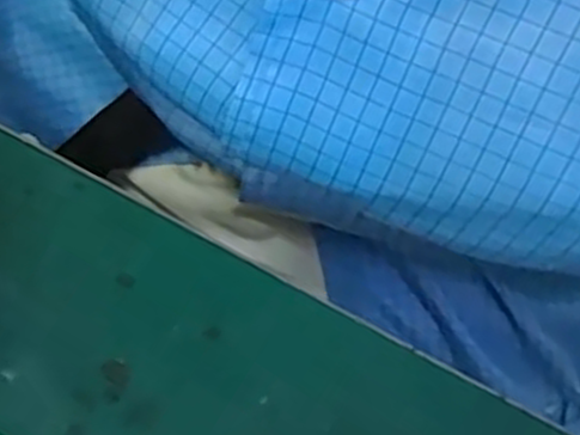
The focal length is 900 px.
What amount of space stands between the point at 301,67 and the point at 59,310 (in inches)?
3.49

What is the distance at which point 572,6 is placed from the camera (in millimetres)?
185

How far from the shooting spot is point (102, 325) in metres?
0.23

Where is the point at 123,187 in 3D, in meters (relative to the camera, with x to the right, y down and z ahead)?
(-0.062, -0.011, 0.329)

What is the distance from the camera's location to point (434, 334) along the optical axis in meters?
0.35

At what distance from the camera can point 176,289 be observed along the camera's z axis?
240 mm

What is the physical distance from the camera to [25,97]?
0.34 m

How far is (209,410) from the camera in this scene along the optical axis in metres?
0.23

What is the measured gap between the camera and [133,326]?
23.3 cm

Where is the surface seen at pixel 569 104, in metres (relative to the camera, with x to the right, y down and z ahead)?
(0.054, -0.023, 0.190)

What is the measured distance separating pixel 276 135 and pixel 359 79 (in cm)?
2.4

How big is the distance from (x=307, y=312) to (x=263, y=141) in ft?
0.18

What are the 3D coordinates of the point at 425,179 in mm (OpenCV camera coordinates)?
(29, -9, 207)

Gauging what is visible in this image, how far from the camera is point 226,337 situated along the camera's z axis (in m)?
0.24

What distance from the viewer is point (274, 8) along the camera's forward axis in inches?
7.87

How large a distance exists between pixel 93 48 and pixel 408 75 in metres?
0.16
